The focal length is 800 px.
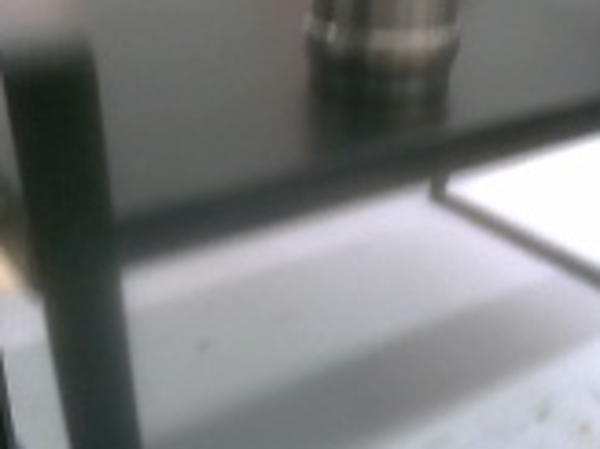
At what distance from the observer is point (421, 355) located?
359 mm

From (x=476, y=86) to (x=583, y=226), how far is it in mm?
287

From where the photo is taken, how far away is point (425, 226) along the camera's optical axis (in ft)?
1.555

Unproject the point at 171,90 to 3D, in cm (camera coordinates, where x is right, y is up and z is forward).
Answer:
(-3.4, 3.5, 21.2)

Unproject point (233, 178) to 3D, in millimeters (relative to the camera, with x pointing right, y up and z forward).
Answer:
(-13, 9, 162)

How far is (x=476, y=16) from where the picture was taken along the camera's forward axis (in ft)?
1.003

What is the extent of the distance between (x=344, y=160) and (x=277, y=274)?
0.250 metres

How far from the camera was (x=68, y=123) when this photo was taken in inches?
5.07

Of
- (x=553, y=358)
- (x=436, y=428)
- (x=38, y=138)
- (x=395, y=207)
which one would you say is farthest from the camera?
(x=395, y=207)

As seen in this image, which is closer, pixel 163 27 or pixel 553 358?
pixel 163 27

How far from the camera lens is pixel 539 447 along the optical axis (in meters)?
0.307

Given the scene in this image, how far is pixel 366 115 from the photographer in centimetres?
19.7

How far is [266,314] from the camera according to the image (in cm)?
38.5

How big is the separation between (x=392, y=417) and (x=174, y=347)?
104mm

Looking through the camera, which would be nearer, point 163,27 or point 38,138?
point 38,138

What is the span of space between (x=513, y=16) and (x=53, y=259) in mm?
228

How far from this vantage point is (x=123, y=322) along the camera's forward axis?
14.8 cm

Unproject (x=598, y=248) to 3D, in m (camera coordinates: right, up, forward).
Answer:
(0.171, -0.014, 0.455)

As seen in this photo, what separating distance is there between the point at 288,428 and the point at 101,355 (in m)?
0.179

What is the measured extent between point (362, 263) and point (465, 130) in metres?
0.245

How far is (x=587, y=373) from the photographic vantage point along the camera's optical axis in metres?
0.349

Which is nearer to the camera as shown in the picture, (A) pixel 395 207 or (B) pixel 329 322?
(B) pixel 329 322

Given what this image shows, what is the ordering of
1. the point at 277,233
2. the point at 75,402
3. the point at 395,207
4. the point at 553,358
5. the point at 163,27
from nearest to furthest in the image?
the point at 75,402 < the point at 163,27 < the point at 553,358 < the point at 277,233 < the point at 395,207
